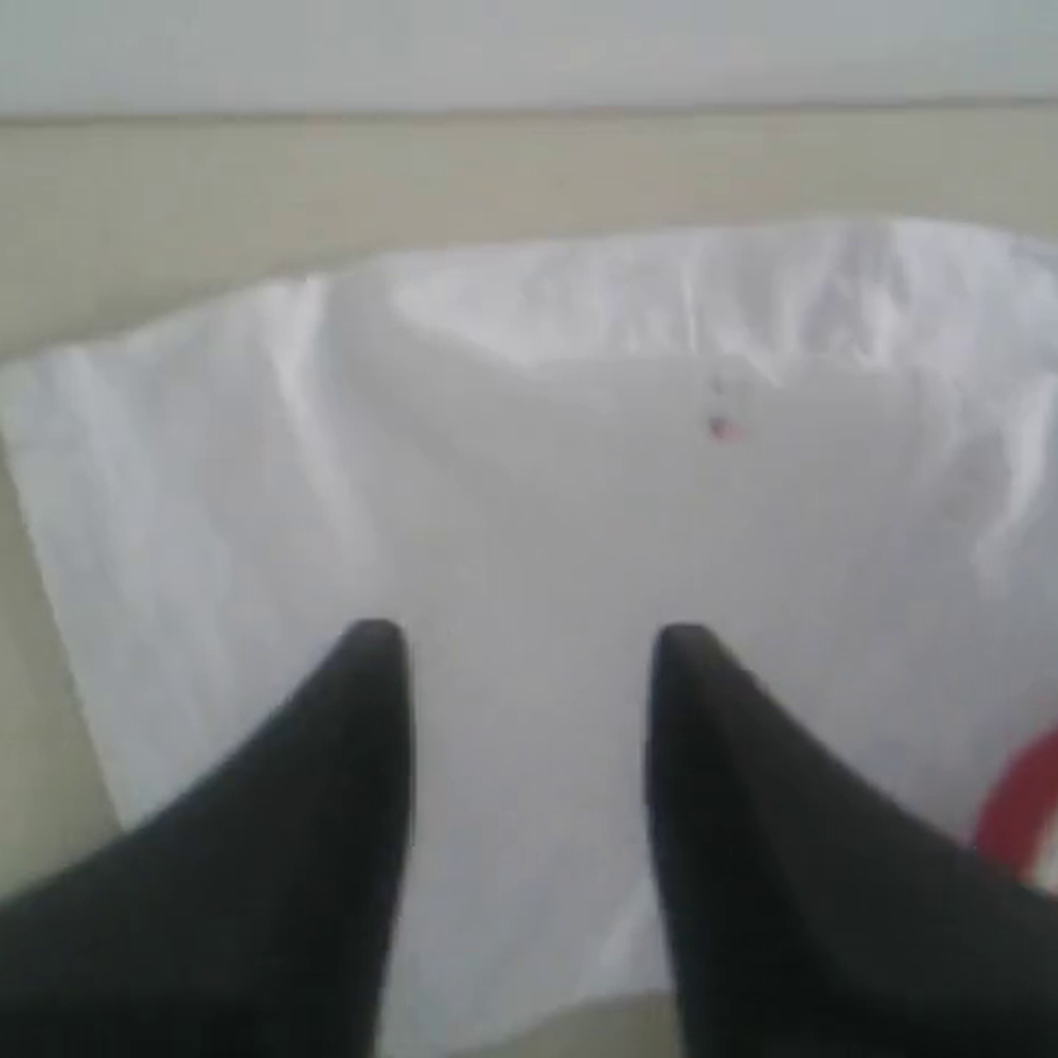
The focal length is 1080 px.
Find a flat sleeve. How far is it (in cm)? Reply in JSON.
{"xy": [620, 441], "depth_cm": 27.8}
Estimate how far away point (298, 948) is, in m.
0.079
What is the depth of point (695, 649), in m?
0.112
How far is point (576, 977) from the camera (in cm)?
24.9
